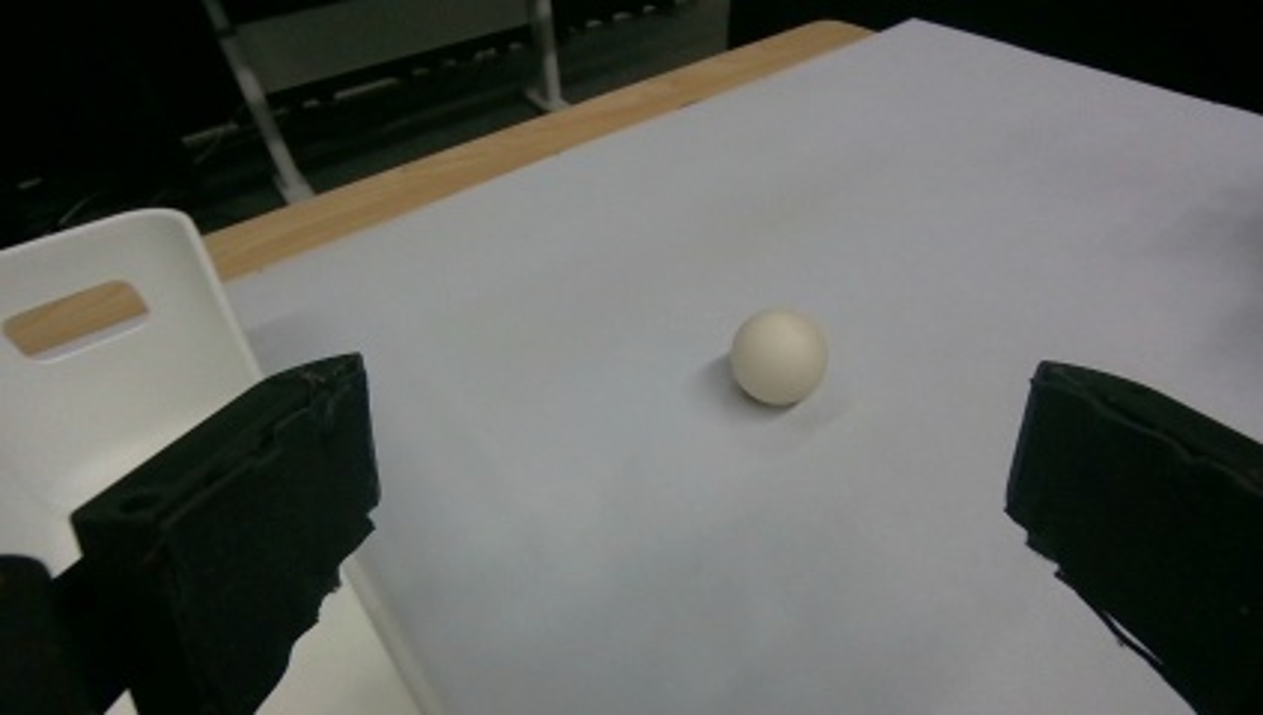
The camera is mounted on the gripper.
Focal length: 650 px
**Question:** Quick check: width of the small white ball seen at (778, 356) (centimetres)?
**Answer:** 3.8 cm.

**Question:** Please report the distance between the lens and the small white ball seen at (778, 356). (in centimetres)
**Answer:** 25.8 cm.

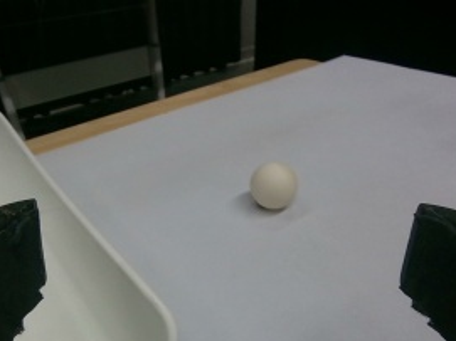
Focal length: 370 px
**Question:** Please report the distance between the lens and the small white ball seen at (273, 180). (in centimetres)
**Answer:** 29.7 cm.

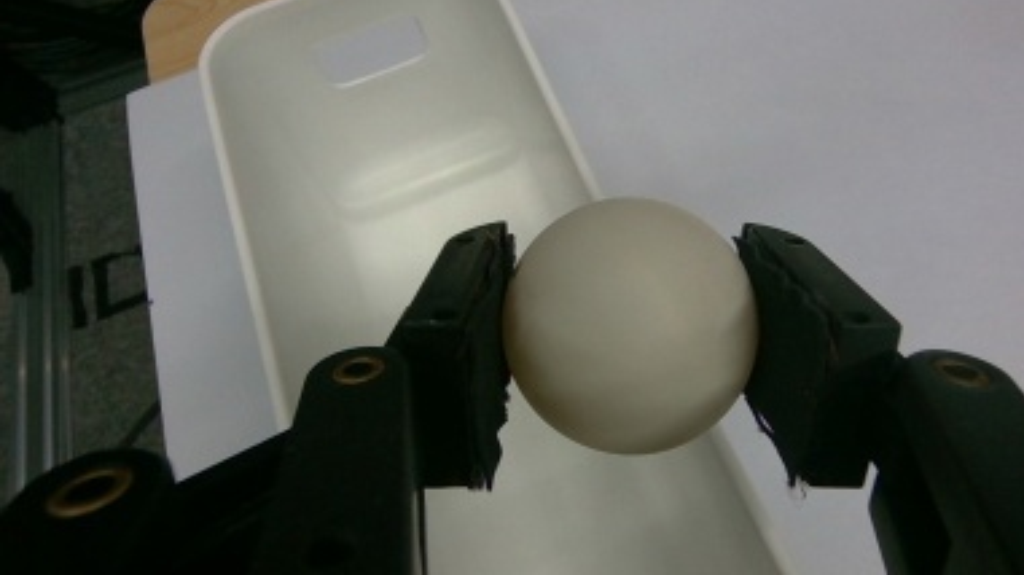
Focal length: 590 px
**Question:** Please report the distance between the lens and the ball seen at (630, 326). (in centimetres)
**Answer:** 8.4 cm.

